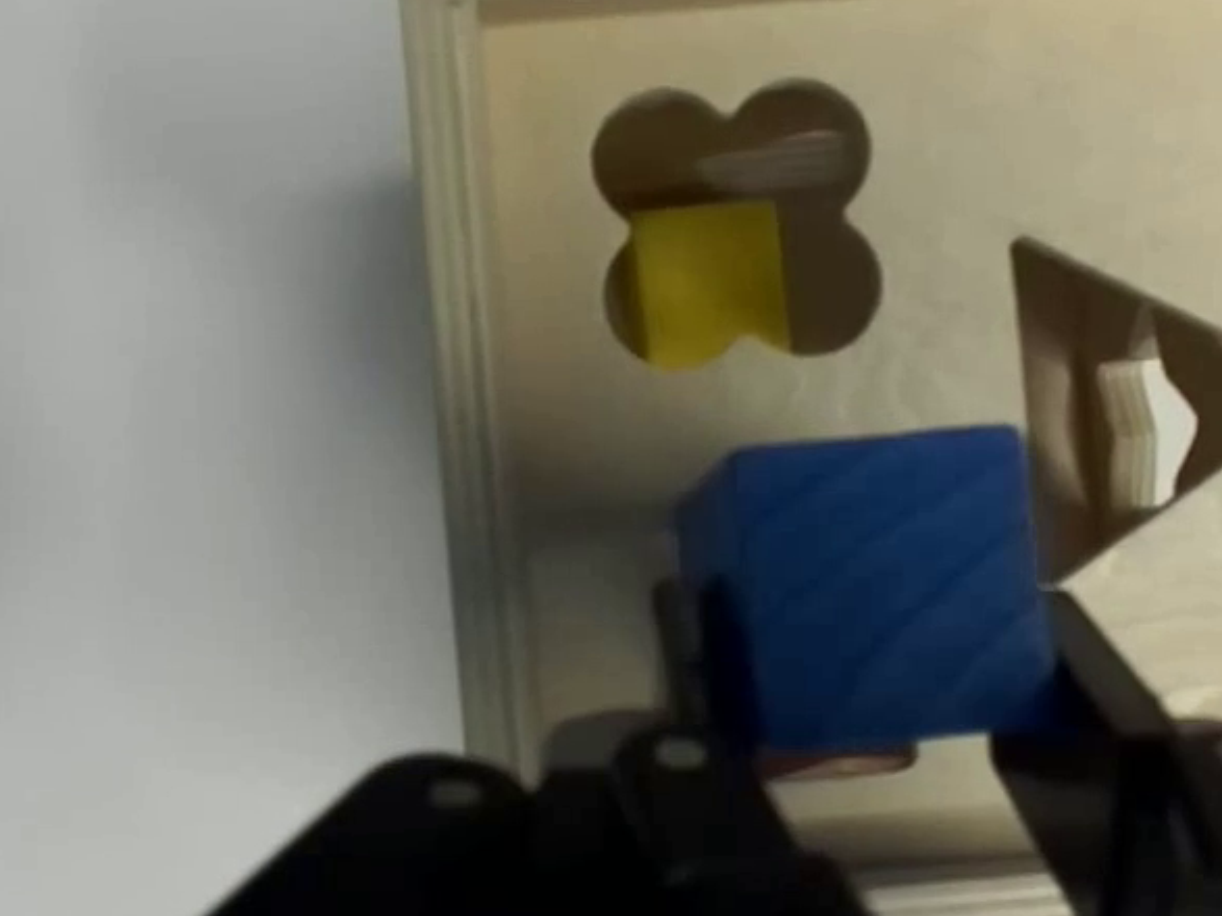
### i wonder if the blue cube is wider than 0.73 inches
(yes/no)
yes

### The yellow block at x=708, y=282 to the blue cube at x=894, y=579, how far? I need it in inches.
roughly 2.8 inches

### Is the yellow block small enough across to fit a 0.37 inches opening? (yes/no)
no

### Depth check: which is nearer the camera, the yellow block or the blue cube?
the blue cube

